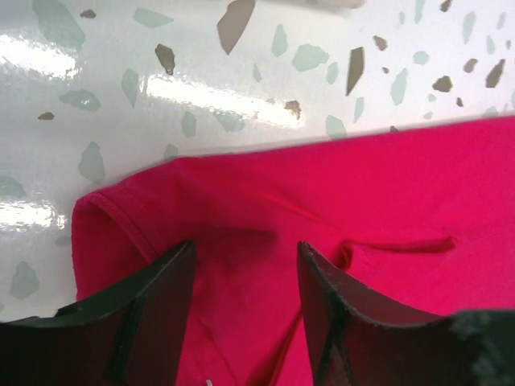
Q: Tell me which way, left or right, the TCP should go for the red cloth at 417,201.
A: My answer: right.
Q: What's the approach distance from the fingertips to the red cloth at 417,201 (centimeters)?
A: 6.6 centimeters more.
